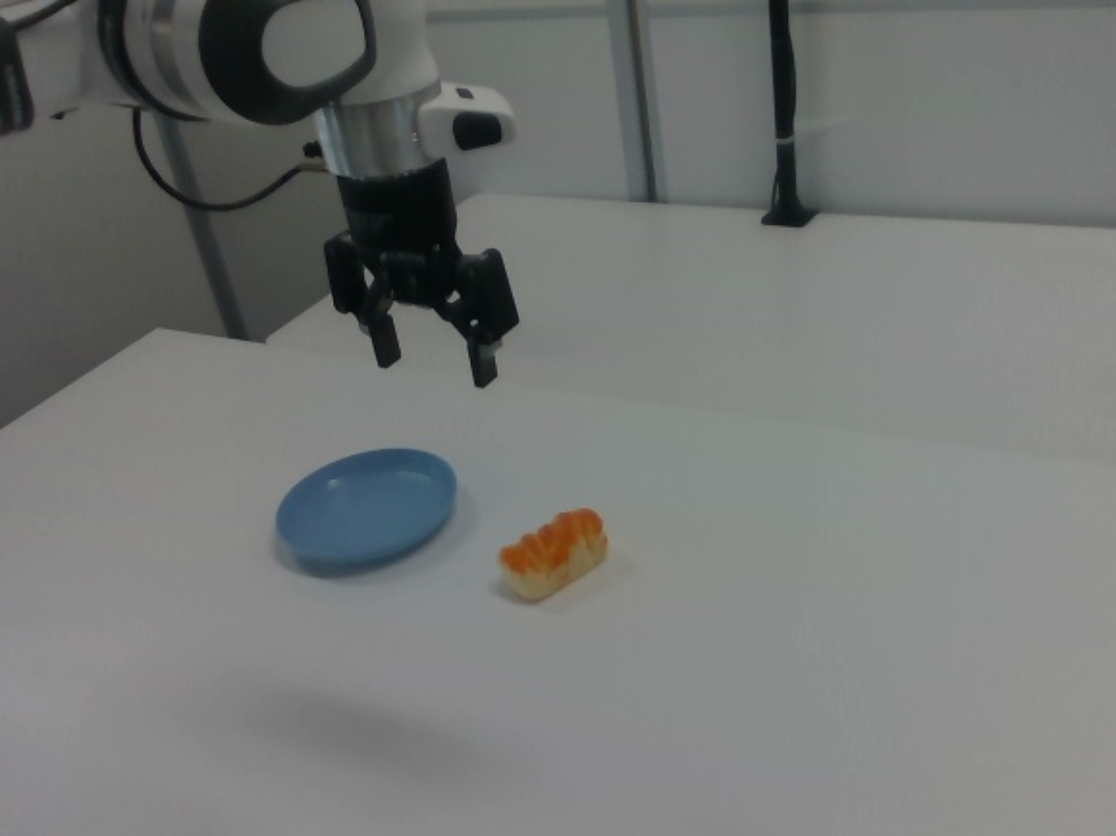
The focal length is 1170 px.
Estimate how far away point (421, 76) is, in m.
0.747
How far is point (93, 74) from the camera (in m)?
0.697
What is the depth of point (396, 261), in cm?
83.1
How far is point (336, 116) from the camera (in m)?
0.741
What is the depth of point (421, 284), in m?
0.819
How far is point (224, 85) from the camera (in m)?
0.647
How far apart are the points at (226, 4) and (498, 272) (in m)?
0.251
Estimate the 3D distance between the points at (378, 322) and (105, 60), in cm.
26.5
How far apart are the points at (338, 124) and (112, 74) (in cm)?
13.3
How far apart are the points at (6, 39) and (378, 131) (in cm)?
21.1
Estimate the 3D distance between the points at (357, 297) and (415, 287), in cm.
8.6
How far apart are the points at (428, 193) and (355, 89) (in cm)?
8.6
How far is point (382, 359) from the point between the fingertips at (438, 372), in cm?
4.6
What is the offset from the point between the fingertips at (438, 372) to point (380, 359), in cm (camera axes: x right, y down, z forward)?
-4.5, -1.1, 0.8
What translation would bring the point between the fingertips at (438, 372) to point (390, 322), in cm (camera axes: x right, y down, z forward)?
-3.8, -3.9, 0.7
